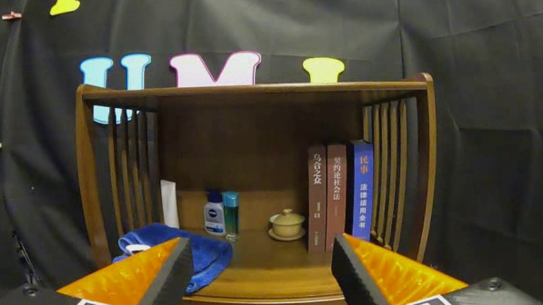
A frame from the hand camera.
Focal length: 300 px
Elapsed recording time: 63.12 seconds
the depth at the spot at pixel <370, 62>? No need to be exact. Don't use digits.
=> Nine hundred ninety-seven millimetres.
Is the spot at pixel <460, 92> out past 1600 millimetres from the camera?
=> Nope.
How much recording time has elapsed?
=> 63.12 seconds
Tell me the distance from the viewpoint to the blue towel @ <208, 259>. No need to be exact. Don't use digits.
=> Four hundred ninety-one millimetres.
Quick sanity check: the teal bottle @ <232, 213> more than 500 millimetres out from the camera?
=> Yep.
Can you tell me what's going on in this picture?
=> A gripper with orange-padded fingers faces a wooden shelf holding books, small bottles, a lidded bowl and a blue cloth, with a dark curtain behind it.
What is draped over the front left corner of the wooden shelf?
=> A blue cloth
